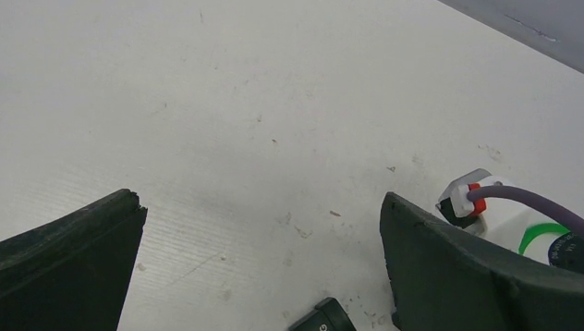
How far is the surface at <244, 219> from where the picture was taken? ~15.1 in
Quick sanity check: the surface at <212, 209> more than 8 in out from the camera? Write 1 for yes and 0 for no. 1
Which is the more faraway one, the surface at <582, 44> or the surface at <377, 276>? the surface at <582, 44>
Give me the range from the camera to the surface at <169, 95>. ~15.4 in
